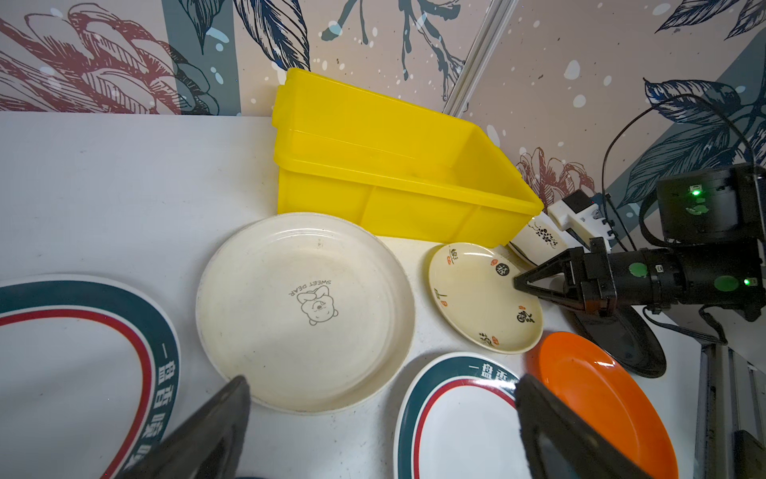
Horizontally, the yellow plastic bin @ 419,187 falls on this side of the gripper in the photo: right
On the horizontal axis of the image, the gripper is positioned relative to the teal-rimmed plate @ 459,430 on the left.
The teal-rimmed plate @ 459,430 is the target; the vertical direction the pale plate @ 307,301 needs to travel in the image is down.
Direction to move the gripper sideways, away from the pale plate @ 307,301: right.
